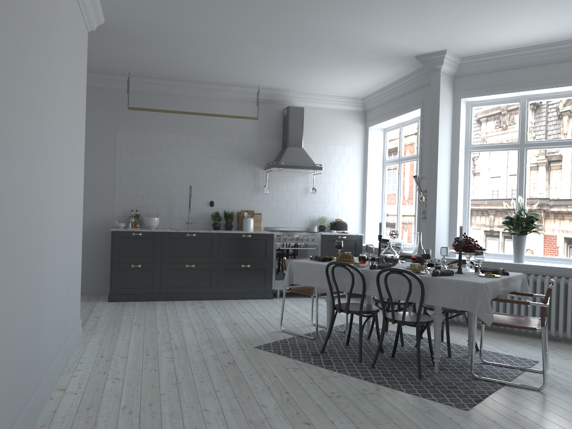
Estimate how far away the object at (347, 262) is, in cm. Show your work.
Edges: (333, 260), (358, 262)
Actual size ≈ 26.4 cm
Size in pixels = √((358 − 333)² + (262 − 260)²) = 25 px
Focal length ≈ 500 px
Depth = focal length × actual size ÷ size in pixels = 500 × 26.4 ÷ 25 = 528.0 cm
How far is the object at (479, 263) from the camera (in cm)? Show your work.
Edges: (478, 250), (478, 274)
Actual size ≈ 21.2 cm
Size in pixels = 274 − 250 = 24 px
Depth = focal length × actual size ÷ size in pixels = 500 × 21.2 ÷ 24 = 441.7 cm
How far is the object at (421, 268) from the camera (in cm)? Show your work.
Edges: (404, 266), (433, 269)
Actual size ≈ 27.5 cm
Size in pixels = √((433 − 404)² + (269 − 266)²) = 29 px
Depth = focal length × actual size ÷ size in pixels = 500 × 27.5 ÷ 29 = 474.1 cm
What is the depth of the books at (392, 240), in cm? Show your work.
Edges: (381, 241), (405, 242)
Actual size ≈ 37.7 cm
Size in pixels = √((405 − 381)² + (242 − 241)²) = 24 px
Depth = focal length × actual size ÷ size in pixels = 500 × 37.7 ÷ 24 = 785.4 cm
